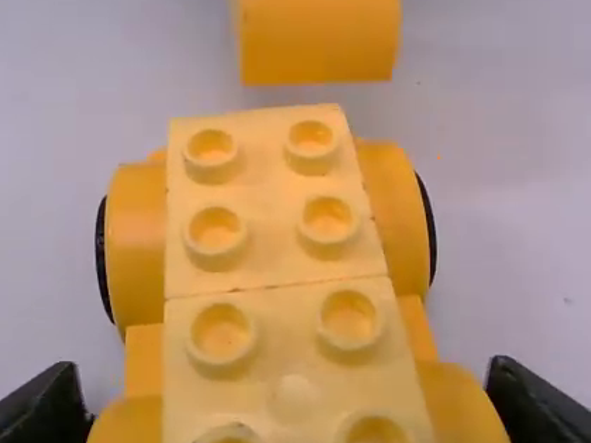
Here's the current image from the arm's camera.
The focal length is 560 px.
What's the camera depth reading for the yellow block at <315, 6> (mm)? Just the number.
Answer:
107
What's the camera depth reading for the yellow build at <289, 390> (mm)? Just the number.
Answer:
67
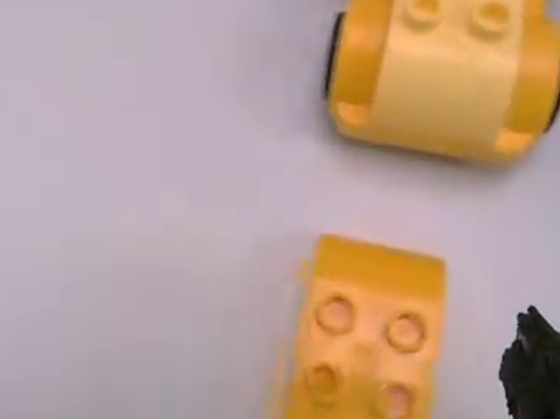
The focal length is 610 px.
What's the camera depth reading for the yellow build at <446, 64> (mm)? Just the number.
Answer:
150
